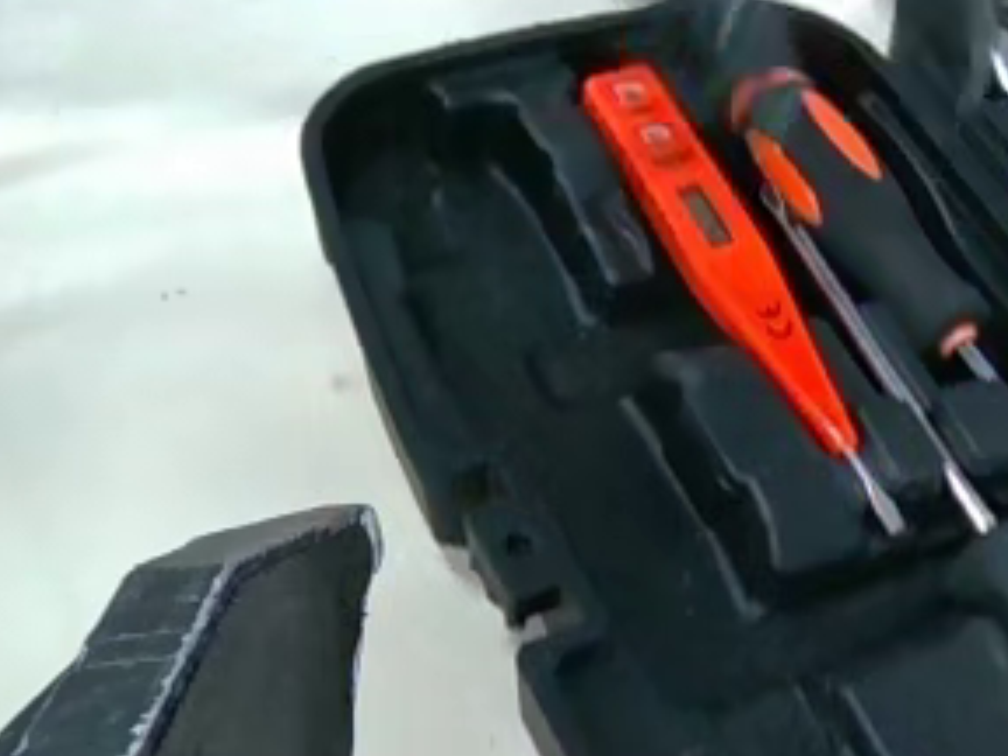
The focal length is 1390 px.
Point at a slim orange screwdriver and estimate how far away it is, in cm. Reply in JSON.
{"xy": [698, 215], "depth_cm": 28.4}
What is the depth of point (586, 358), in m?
0.28
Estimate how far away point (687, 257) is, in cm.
27.7
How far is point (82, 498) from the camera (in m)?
0.25
